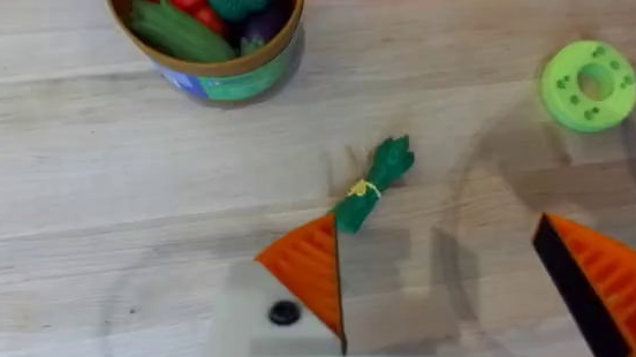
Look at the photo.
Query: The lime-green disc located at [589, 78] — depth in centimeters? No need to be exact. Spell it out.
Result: forty-one centimetres
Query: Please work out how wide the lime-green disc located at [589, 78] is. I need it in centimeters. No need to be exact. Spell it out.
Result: nine centimetres
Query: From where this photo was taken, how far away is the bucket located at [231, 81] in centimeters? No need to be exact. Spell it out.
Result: thirty-one centimetres
